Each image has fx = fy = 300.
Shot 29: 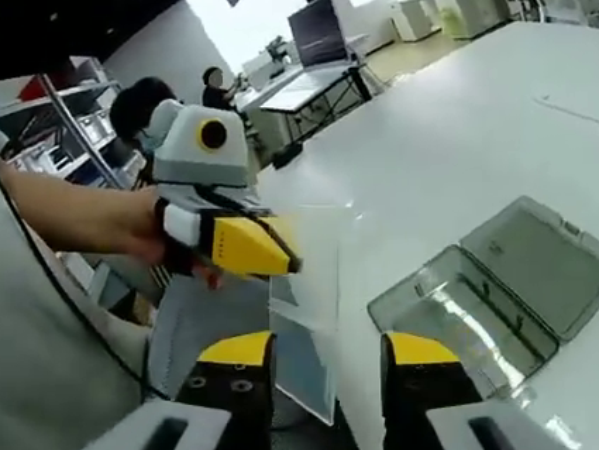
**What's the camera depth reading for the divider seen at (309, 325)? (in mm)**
134 millimetres

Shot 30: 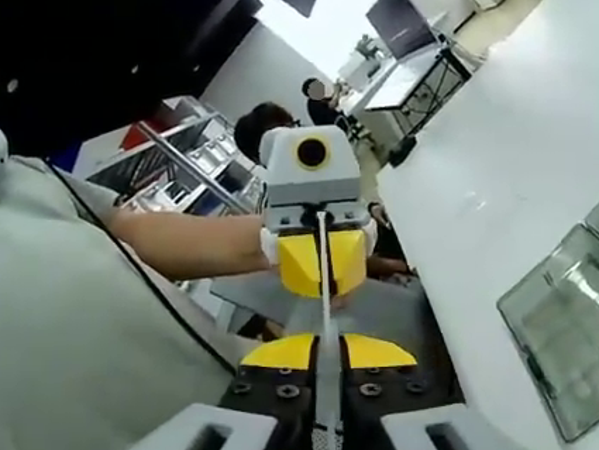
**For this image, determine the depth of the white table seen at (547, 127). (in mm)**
329 millimetres

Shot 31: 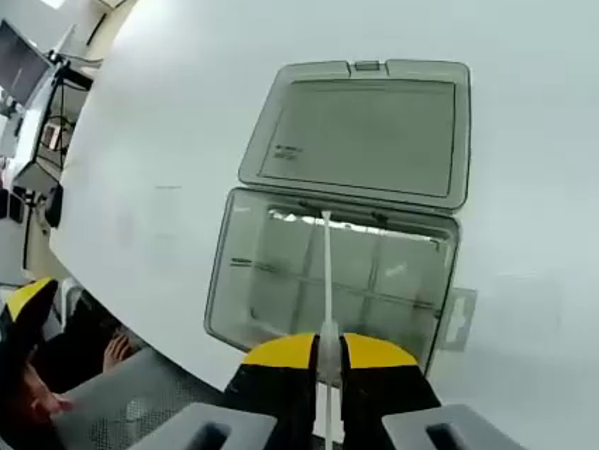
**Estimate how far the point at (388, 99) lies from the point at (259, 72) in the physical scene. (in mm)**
157 millimetres

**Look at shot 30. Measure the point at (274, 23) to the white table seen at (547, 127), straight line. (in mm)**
4282 millimetres

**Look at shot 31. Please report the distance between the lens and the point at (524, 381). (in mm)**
147 millimetres

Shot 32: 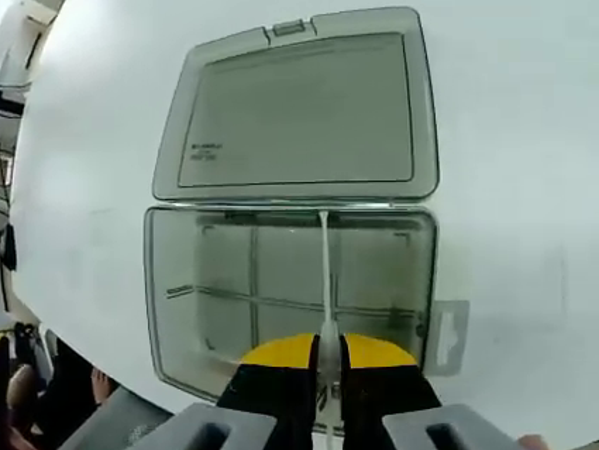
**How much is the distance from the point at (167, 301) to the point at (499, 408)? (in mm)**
233 millimetres

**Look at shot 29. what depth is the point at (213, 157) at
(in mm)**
225 millimetres

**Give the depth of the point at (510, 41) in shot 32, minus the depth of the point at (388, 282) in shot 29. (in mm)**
-224 millimetres

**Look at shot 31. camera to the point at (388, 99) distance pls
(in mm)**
205 millimetres

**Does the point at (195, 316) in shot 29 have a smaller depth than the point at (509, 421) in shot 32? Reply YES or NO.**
NO

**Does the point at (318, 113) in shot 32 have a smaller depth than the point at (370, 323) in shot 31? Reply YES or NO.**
YES

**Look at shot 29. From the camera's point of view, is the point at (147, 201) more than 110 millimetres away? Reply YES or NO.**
YES

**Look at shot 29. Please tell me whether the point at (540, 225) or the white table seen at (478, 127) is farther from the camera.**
The white table seen at (478, 127)

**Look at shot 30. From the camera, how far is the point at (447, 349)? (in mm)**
315 millimetres

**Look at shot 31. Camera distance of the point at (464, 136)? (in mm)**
168 millimetres

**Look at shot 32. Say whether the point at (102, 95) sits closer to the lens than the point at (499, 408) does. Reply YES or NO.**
NO

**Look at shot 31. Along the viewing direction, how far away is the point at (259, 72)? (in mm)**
292 millimetres

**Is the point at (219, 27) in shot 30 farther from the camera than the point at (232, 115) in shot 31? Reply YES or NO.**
YES

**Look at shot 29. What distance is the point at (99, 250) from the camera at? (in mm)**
251 millimetres

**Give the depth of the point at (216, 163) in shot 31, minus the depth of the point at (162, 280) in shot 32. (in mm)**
116 millimetres

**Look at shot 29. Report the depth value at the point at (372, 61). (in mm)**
3971 millimetres

